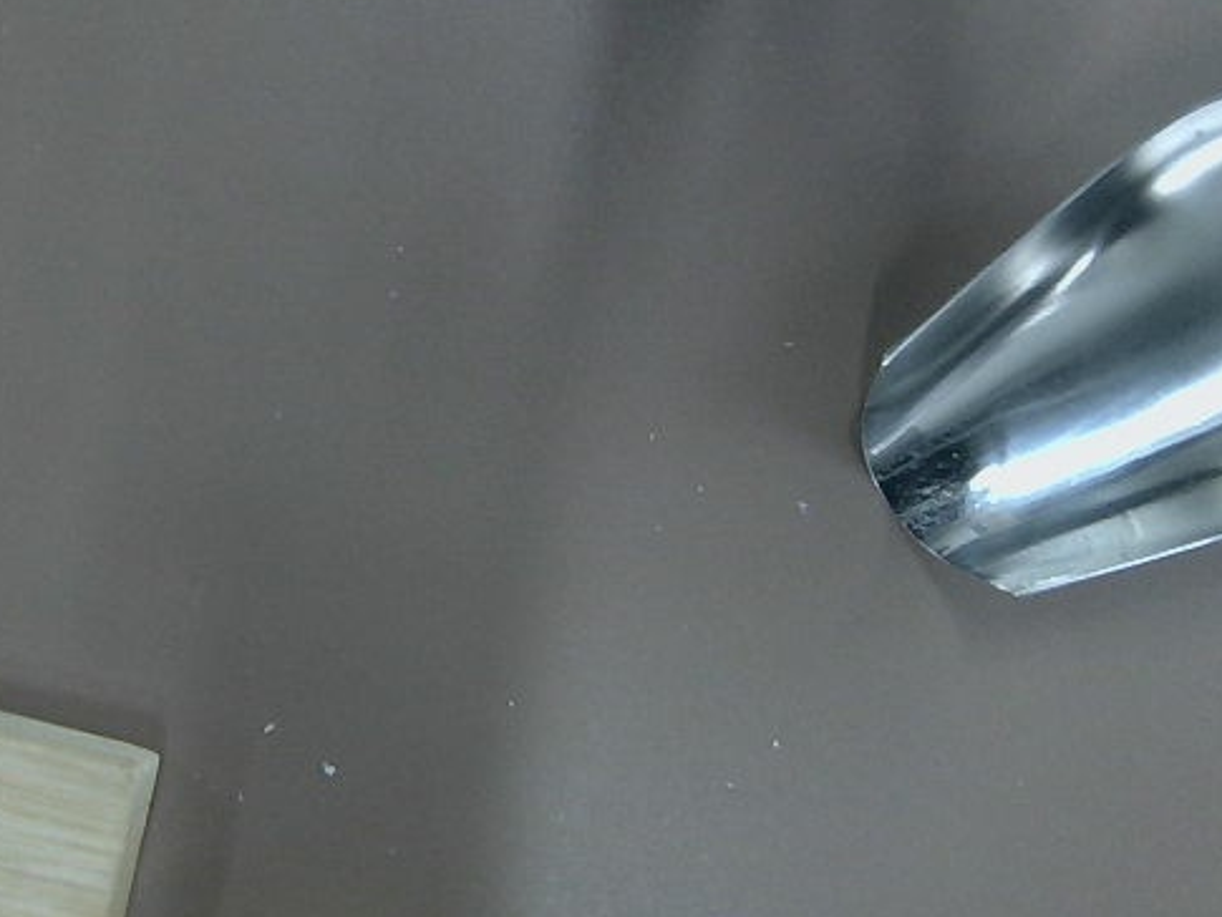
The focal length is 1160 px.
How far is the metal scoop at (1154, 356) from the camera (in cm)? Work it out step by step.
True size ≈ 9.5 cm
Endpoints: (1096, 174), (1213, 542)
Apparent size = sqrt((1213 - 1096)^2 + (542 - 174)^2) = 386 px
Depth = focal length * true size / apparent size = 1160 * 9.5 / 386 = 28.5 cm
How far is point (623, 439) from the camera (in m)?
0.306
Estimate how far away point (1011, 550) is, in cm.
29.2
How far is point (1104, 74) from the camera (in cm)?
30.3
